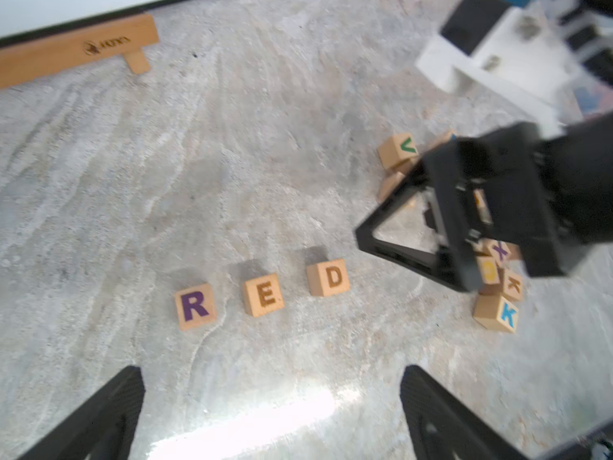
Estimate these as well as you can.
**Operator question: is the wooden stand at (17, 59) to the gripper's left in this view?**
yes

**For alignment with the wooden stand at (17, 59), how much vertical motion in the tool frame does the gripper need (cm)?**
up 10 cm

**How much further along its pointing direction must the tool tip go to reach the level of the wooden stand at (17, 59) (cm)?**
16 cm

